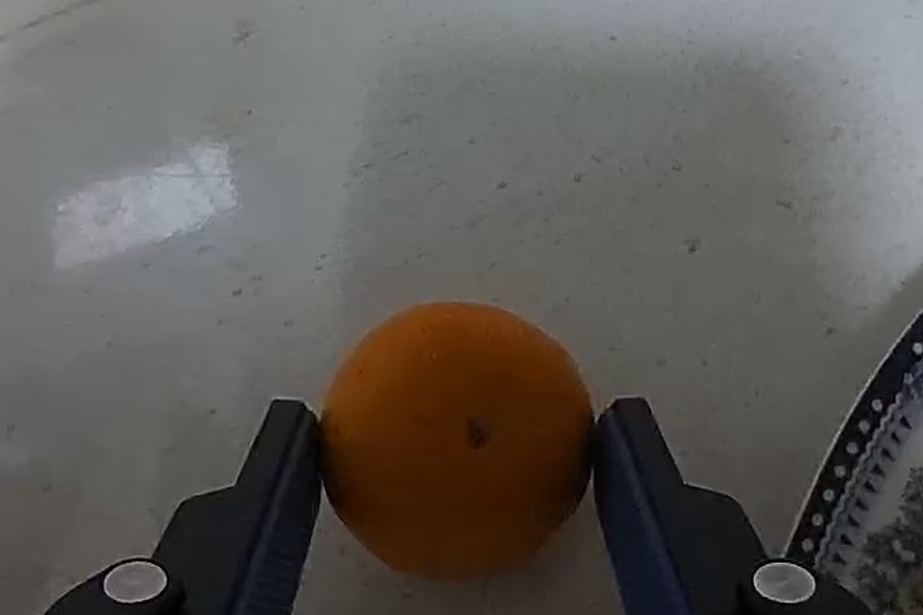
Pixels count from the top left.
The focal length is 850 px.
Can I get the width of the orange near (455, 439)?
Approximately 3.7cm.
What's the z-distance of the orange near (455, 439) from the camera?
It's 10.8cm away.
